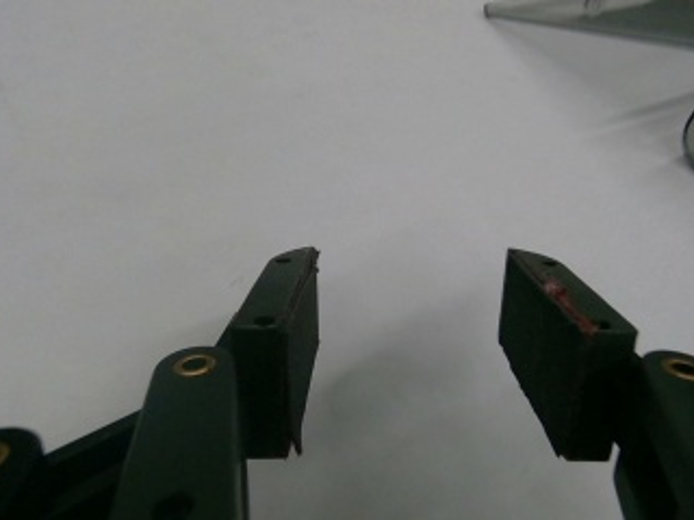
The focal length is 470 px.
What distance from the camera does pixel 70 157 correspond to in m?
0.166

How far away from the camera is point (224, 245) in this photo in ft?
0.474

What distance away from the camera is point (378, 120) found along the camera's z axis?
0.187 metres

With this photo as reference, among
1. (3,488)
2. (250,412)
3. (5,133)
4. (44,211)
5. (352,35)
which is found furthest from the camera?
(352,35)

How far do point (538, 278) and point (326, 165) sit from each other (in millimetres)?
101

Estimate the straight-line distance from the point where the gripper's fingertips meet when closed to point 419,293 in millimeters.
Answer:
25

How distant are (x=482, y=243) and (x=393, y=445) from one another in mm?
71

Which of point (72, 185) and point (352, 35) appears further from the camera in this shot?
point (352, 35)

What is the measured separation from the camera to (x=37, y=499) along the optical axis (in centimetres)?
5.6

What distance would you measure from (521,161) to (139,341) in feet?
0.469

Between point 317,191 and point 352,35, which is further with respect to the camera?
point 352,35

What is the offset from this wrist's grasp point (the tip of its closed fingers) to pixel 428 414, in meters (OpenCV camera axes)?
(0.006, 0.031, 0.003)

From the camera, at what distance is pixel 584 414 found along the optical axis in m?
0.071

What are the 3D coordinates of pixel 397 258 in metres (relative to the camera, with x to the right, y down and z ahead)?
(0.016, 0.000, 0.144)

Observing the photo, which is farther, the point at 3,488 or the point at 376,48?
the point at 376,48

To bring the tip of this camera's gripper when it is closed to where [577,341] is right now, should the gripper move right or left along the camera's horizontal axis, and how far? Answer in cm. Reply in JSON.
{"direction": "right", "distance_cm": 2.1}

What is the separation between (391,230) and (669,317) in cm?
8.7

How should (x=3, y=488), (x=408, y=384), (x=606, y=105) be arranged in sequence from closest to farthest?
1. (x=3, y=488)
2. (x=408, y=384)
3. (x=606, y=105)

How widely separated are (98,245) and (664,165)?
0.204 metres

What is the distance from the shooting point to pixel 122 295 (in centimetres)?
13.3

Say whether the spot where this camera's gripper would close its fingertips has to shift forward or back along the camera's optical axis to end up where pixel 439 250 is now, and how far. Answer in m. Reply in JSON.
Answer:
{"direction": "forward", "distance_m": 0.034}

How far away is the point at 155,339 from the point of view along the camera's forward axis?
125mm

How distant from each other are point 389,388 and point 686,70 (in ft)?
0.743

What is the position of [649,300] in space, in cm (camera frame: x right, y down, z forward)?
(9.2, 1.2, 13.9)

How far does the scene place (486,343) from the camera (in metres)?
0.128

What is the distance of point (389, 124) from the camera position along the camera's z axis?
18.5 centimetres

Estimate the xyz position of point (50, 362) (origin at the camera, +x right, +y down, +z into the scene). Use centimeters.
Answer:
(-7.4, 2.6, 12.0)
